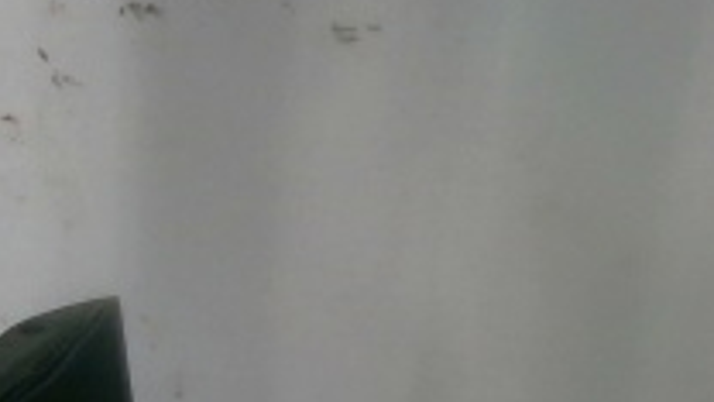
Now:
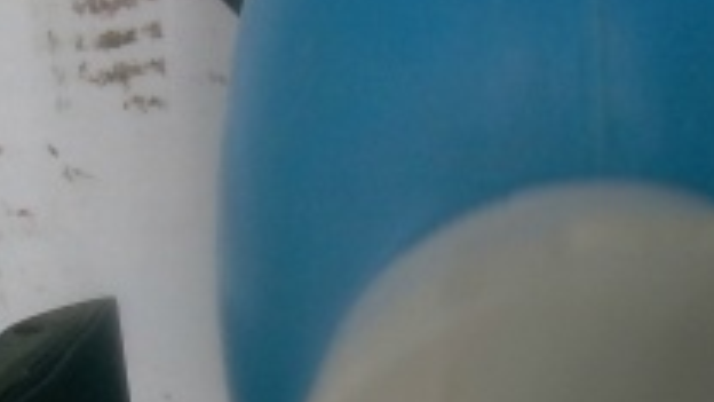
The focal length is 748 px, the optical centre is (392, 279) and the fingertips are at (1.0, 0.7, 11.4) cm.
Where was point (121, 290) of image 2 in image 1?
[104, 204]
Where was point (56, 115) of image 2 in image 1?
[49, 17]
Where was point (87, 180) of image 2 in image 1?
[76, 87]
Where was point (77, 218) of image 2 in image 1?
[63, 127]
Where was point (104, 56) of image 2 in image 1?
out of view
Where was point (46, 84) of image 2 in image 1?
out of view
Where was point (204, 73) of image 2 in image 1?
out of view
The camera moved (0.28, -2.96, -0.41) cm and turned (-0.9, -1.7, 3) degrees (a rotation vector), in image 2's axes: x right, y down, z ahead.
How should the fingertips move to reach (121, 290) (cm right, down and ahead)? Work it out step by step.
Match in image 1: (104, 204)
Lens distortion: small
Corrected for the turn = (104, 204) rotated by (0.9, 1.7, -3) degrees = (125, 207)
Parallax in y = 207 − 290 = -83 px
Pixels from centre = 207 − 279 = -72 px
Depth = (focal length × move down − pixels from centre × move ahead) / parallax = (748 × (-2.96) − (-72) × (-0.41)) / (-83) = (-2214.08 − 29.52) / (-83) = -2243.6 / (-83) = 27.0 cm
Right of the camera = (x − centre x) × depth / focal length = (121 − 392) × 27.0 / 748 = -9.8 cm
Down from the camera = (y − centre y) × depth / focal length = (290 − 279) × 27.0 / 748 = 0.4 cm
Offset = (right, down, depth) − fingertips = (-9.8, 0.4, 27.0) − (1.0, 0.7, 11.4) = (-10.8, -0.3, 15.6) cm
Is that point where the fingertips would close? no
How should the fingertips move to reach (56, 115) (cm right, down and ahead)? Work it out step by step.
Match in image 1: (49, 17)
Lens distortion: small
Corrected for the turn = (49, 17) rotated by (0.9, 1.7, -3) degrees = (60, 25)
Parallax in y = 25 − 115 = -90 px
Pixels from centre = 25 − 279 = -254 px
Depth = (focal length × move down − pixels from centre × move ahead) / parallax = (748 × (-2.96) − (-254) × (-0.41)) / (-90) = (-2214.08 − 104.14) / (-90) = -2318.22 / (-90) = 25.8 cm
Right of the camera = (x − centre x) × depth / focal length = (56 − 392) × 25.8 / 748 = -11.6 cm
Down from the camera = (y − centre y) × depth / focal length = (115 − 279) × 25.8 / 748 = -5.7 cm
Offset = (right, down, depth) − fingertips = (-11.6, -5.7, 25.8) − (1.0, 0.7, 11.4) = (-12.6, -6.4, 14.4) cm
Is that point where the fingertips would close? no
